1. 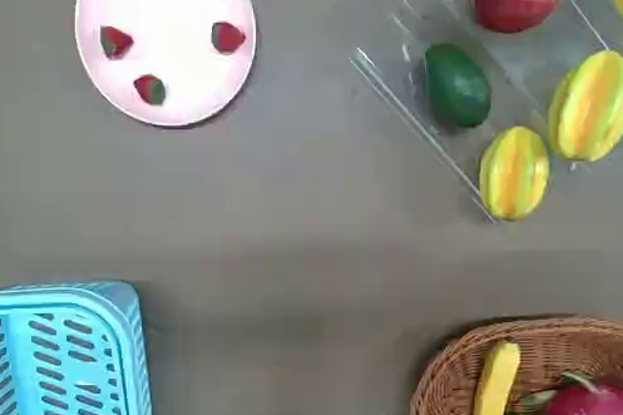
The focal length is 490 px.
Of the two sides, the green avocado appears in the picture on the right.
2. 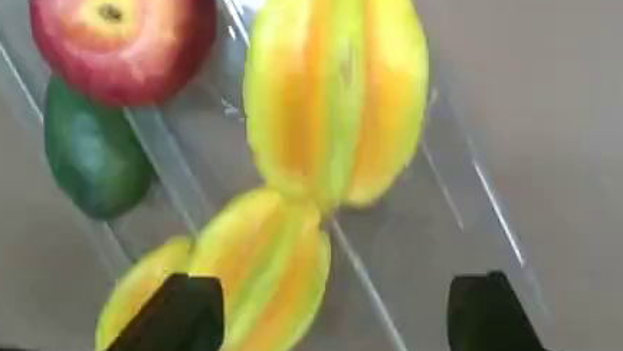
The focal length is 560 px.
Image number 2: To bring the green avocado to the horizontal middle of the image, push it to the right.
